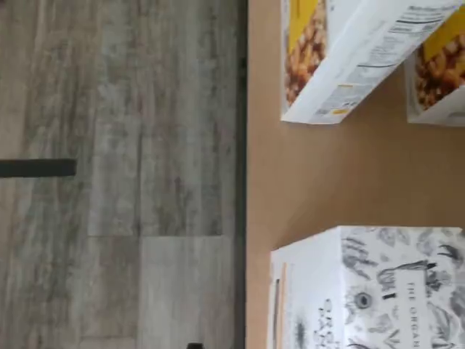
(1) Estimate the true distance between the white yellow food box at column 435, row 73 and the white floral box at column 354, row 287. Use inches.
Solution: 10.2 inches
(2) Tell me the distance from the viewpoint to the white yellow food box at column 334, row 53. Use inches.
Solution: 11.6 inches
